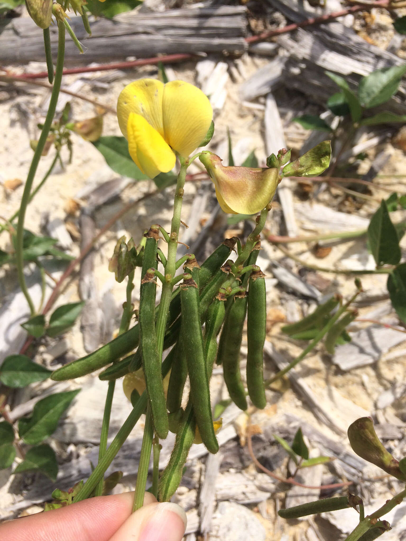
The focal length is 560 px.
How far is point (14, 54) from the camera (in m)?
0.291
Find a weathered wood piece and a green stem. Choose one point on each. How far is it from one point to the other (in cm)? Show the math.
Weathered wood piece: pixel (88, 290), depth ≈ 25.5 cm
Green stem: pixel (162, 328), depth ≈ 13.7 cm
Difference in the image plane ≈ 4.2 cm
Depth difference = 25.5 - 13.7 = 11.8 cm
Distance = √(difference in the image plane² + depth difference²) = √(4.2² + 11.8²) = 12.5 cm
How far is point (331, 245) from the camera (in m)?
0.274
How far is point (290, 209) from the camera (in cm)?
27.9
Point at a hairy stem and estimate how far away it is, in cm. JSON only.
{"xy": [35, 165], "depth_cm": 17.4}
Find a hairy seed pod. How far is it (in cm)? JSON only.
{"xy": [151, 336], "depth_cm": 13.5}
